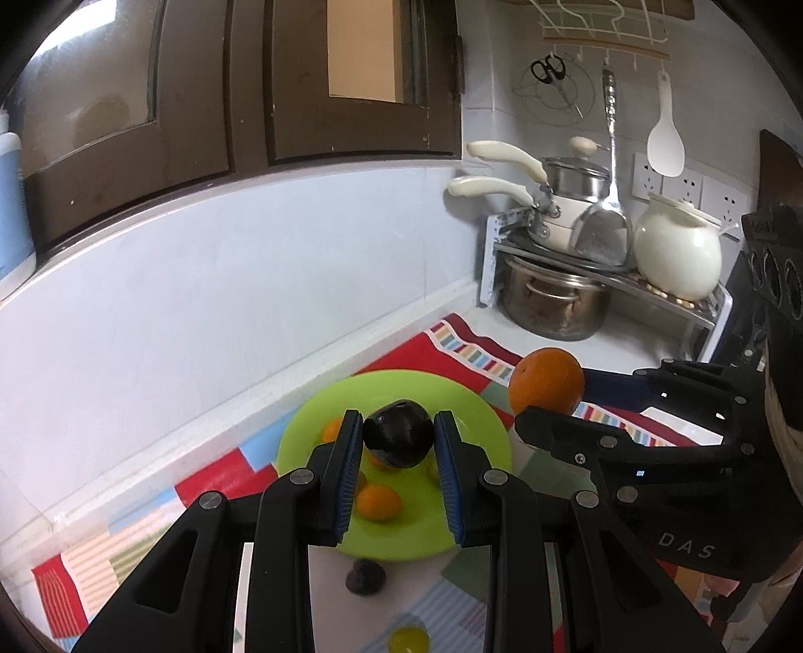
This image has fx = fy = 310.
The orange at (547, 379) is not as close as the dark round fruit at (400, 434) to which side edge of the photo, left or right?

left

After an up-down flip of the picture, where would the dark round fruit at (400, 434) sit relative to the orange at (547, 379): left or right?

left

